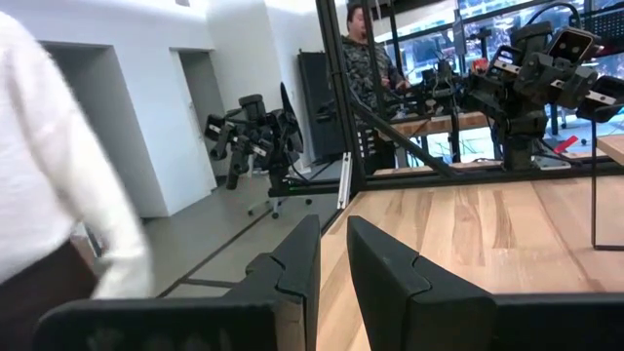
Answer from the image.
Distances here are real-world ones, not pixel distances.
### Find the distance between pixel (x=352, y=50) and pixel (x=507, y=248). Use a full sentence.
A straight line from pixel (x=352, y=50) to pixel (x=507, y=248) would be 7 feet long.

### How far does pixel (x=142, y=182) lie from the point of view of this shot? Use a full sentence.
From the lens, pixel (x=142, y=182) is about 13 feet away.

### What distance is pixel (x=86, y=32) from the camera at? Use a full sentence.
The scene depth at pixel (x=86, y=32) is 11 feet.

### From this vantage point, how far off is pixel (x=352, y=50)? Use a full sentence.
The z-distance from the camera to pixel (x=352, y=50) is 8 feet.

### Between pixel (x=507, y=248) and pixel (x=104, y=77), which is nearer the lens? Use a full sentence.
The nearer to the camera, of pixel (x=104, y=77) and pixel (x=507, y=248), is pixel (x=507, y=248).

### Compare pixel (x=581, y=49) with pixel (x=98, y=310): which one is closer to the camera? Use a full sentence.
Of pixel (x=581, y=49) and pixel (x=98, y=310), the shallower in depth is pixel (x=98, y=310).

